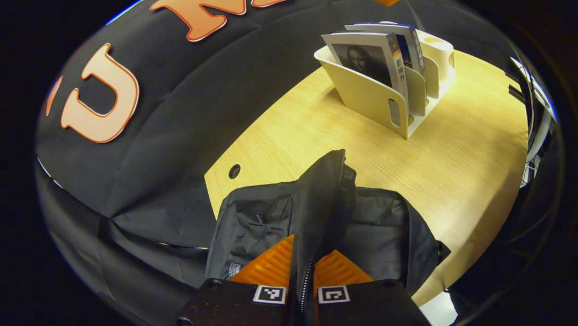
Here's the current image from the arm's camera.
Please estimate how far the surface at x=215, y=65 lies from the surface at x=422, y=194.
24.9 inches.
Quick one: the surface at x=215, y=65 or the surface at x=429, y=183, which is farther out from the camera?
The surface at x=215, y=65.
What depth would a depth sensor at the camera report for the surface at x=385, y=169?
12.4 inches.
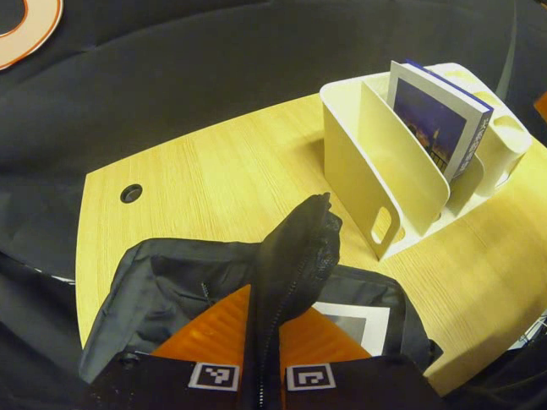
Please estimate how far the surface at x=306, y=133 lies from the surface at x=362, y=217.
11.3 inches.
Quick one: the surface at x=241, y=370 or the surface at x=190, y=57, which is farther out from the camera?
The surface at x=190, y=57.
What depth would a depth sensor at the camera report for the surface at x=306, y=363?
3.1 inches.
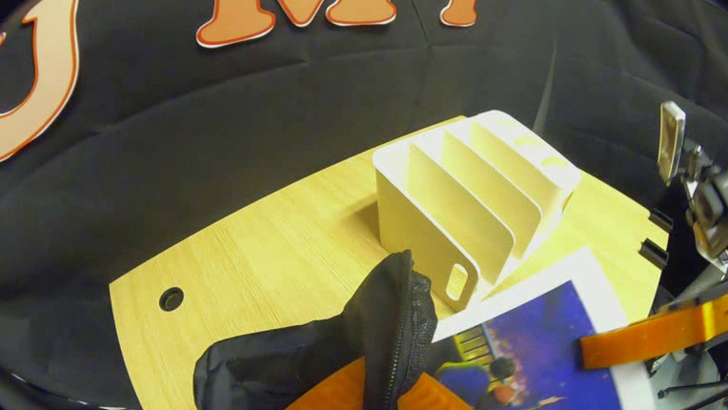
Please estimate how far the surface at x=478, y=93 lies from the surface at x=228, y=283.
35.0 inches.
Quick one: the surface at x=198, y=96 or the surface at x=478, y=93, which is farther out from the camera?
The surface at x=478, y=93.
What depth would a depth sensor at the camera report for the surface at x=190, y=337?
16.1 inches.
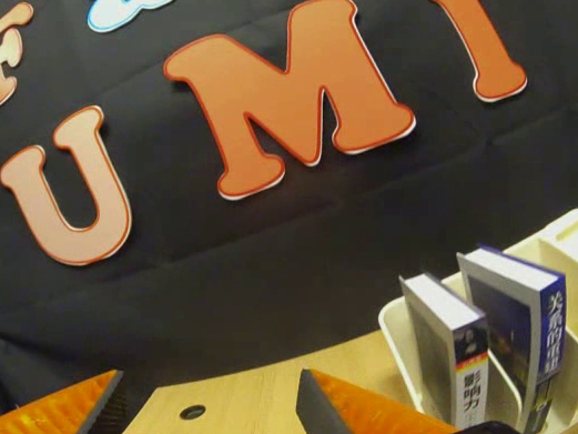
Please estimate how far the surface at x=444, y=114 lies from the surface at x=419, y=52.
5.5 inches.
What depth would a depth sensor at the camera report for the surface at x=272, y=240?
25.6 inches.
